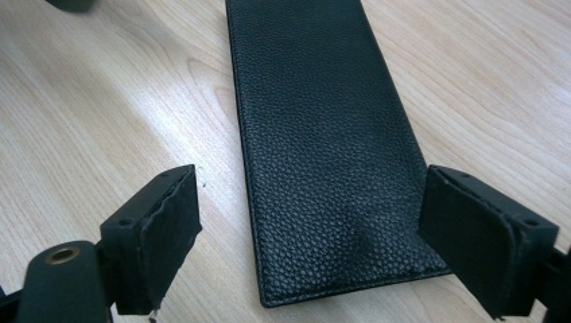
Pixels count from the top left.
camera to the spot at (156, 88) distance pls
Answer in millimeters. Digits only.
172
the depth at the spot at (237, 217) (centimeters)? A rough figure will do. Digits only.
14
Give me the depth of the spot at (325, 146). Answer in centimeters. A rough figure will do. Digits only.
15
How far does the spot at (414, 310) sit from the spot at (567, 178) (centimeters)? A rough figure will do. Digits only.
13
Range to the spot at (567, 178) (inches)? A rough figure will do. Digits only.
7
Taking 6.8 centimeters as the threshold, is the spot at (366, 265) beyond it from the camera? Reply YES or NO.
YES
